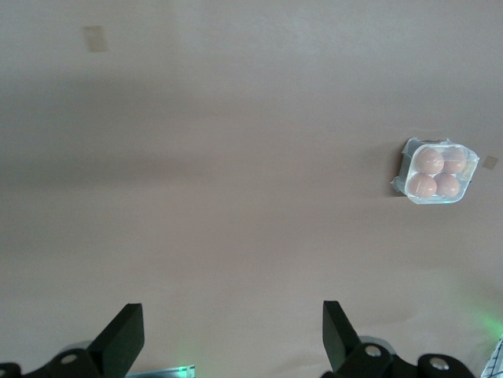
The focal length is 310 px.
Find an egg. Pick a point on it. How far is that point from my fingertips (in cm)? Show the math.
Where the fingertips would meet: at (234, 307), depth ≈ 16.4 cm
Egg: at (428, 161), depth ≈ 48.9 cm
Ahead = object depth - fingertip depth = 48.9 - 16.4 = 32.5 cm
Right of the fingertips ≈ 29.3 cm
Down from the fingertips ≈ -11.3 cm
Total distance = sqrt(ahead^2 + right^2 + down^2) = sqrt(32.5^2 + 29.3^2 + (-11.3)^2) = 45.2 cm
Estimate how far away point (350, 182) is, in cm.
54.0
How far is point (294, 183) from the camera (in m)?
0.521
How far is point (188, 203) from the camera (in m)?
0.502
